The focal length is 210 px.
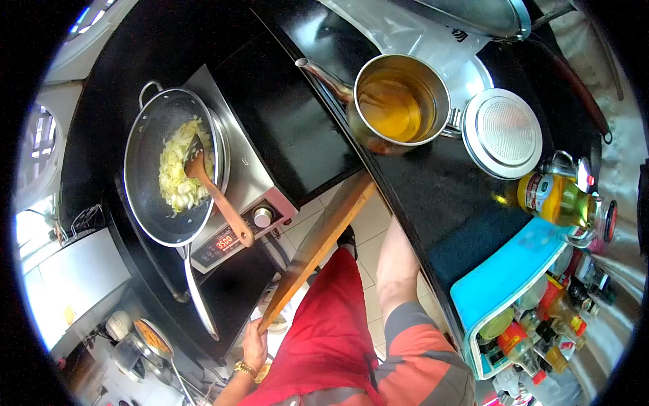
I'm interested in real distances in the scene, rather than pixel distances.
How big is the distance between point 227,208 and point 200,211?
178 mm

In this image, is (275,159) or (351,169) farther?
(275,159)

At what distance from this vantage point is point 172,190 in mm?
369

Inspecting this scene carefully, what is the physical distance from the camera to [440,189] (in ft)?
1.069

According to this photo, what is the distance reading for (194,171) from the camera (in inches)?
12.40

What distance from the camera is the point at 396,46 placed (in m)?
0.246

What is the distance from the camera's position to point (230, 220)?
0.287m

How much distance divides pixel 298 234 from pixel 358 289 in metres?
0.640

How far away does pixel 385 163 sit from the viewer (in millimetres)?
327

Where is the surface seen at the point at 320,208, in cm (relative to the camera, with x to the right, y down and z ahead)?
(-9.1, -1.1, 122.2)

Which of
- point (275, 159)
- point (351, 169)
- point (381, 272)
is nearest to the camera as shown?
point (381, 272)

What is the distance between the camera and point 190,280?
317mm

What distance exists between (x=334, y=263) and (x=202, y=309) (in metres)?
0.638

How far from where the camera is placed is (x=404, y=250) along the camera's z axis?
0.389m

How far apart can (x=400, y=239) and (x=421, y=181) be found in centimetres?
12.5

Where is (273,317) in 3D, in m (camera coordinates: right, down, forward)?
(-0.159, 0.274, 0.466)

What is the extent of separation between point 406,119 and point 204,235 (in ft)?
1.601

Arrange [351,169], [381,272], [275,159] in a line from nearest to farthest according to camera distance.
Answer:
[381,272]
[351,169]
[275,159]

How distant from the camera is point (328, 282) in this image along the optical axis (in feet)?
2.565

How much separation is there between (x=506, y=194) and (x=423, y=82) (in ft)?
0.979

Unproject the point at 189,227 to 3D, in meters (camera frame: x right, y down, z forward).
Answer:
(-0.326, 0.038, 0.379)

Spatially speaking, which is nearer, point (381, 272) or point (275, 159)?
point (381, 272)
